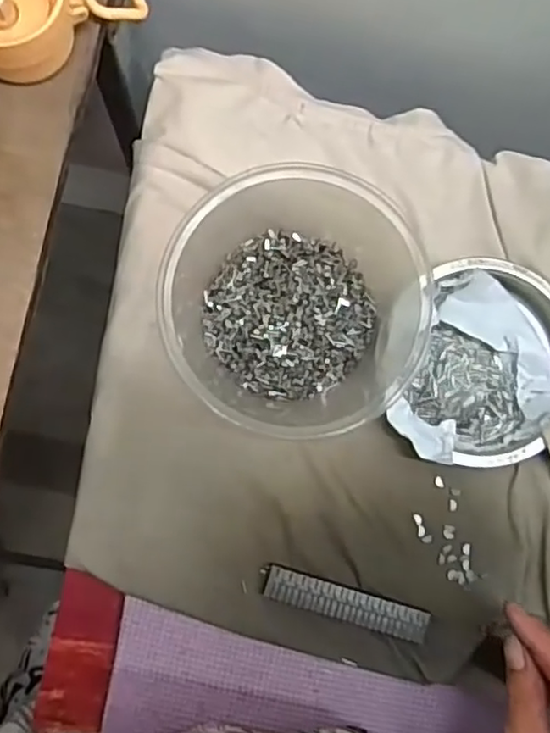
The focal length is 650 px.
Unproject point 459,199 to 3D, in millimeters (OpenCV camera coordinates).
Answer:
(120, -108, 423)

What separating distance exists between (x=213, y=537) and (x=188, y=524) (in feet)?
0.057

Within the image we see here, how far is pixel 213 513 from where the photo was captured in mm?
394

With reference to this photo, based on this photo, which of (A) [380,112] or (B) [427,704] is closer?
(B) [427,704]

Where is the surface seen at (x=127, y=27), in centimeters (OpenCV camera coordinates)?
(-10.0, -22.9, 43.9)

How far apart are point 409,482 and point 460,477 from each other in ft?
0.103

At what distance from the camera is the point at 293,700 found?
1.298 feet

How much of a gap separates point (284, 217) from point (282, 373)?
95 mm

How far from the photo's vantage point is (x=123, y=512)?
0.397 meters

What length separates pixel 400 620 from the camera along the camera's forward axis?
39.1 cm

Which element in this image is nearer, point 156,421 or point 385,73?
point 156,421

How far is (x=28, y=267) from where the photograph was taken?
37.3 cm

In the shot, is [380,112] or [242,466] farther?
[380,112]

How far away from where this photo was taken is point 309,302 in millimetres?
389

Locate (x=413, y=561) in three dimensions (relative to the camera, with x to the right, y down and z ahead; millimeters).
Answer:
(85, 120, 402)

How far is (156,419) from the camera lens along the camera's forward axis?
39.7 centimetres

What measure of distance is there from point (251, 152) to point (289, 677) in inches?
12.84

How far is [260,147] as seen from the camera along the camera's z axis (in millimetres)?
418

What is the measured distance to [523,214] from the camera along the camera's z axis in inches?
16.66

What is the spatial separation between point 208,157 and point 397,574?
0.284m

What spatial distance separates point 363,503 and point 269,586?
75 mm
